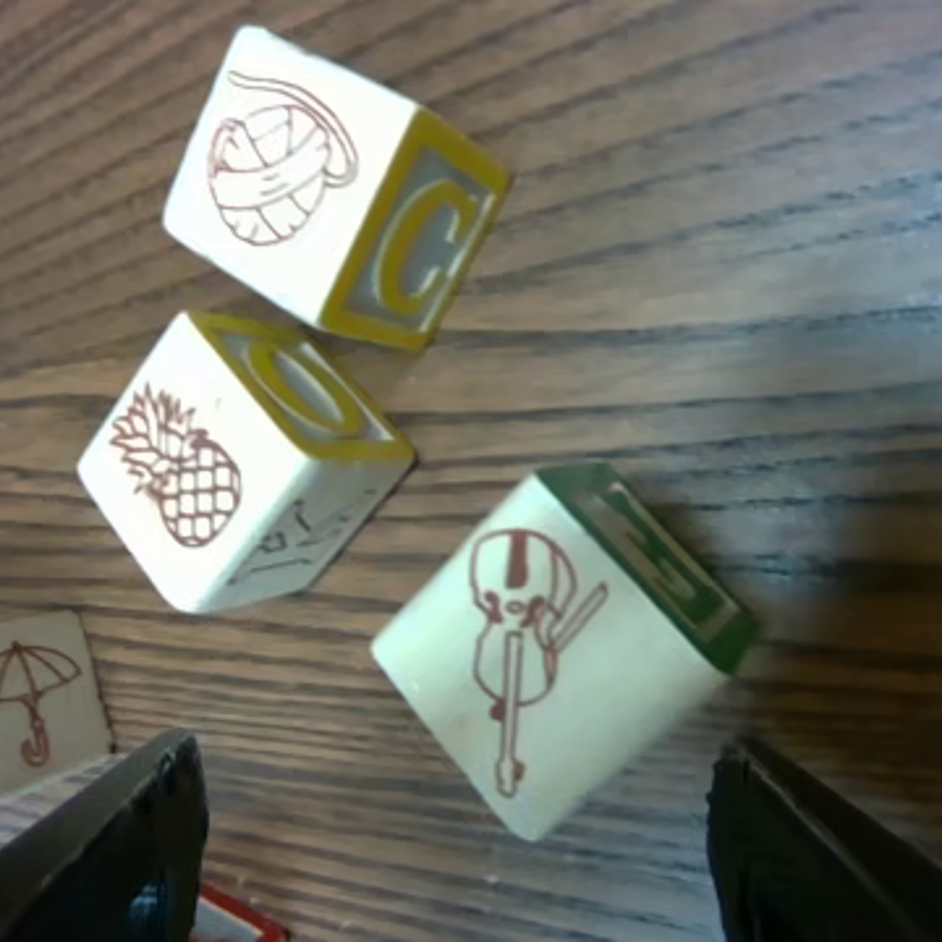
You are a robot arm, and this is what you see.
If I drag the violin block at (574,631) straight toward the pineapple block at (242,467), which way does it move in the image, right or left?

left

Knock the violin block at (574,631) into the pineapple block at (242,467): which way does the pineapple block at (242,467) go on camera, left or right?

left

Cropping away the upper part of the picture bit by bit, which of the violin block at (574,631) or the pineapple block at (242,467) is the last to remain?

the violin block

